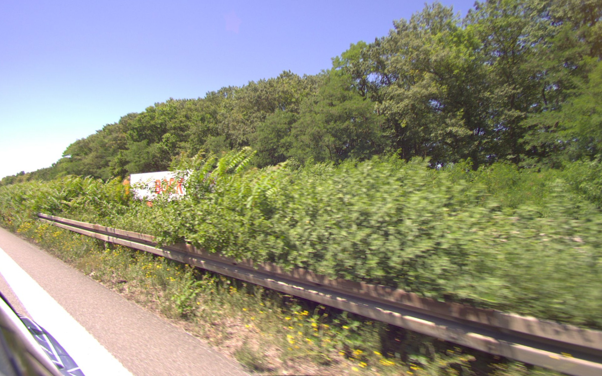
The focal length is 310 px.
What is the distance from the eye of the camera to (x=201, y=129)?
59591mm

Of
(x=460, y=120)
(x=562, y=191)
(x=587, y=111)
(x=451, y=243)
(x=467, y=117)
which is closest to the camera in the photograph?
(x=451, y=243)

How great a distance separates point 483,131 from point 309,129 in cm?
2008

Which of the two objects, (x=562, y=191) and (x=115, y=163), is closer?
(x=562, y=191)

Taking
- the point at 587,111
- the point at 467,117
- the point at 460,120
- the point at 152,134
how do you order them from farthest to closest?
the point at 152,134 → the point at 467,117 → the point at 460,120 → the point at 587,111

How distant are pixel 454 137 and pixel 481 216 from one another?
122 feet

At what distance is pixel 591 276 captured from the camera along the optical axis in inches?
72.5

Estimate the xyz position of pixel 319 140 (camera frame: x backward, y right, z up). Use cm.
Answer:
(-3944, 300, 569)

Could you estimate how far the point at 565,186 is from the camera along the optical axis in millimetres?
2633

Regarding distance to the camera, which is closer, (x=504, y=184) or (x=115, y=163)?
(x=504, y=184)

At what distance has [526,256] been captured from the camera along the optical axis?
1.99 meters

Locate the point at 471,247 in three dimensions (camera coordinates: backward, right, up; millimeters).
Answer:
(-2185, 1223, -408)

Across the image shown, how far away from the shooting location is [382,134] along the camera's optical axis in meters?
42.7

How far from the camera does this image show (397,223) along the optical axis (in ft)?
8.83

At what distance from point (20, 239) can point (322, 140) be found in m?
31.2

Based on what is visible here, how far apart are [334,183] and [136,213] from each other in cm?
558

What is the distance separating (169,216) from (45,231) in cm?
567

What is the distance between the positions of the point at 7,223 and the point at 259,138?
108ft

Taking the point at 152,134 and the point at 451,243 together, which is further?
the point at 152,134

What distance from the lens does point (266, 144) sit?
48243mm

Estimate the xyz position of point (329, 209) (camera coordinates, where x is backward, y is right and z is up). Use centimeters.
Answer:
(-318, 34, -22)

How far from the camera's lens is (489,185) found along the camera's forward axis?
74.4 feet

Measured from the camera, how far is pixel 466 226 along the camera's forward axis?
2107mm
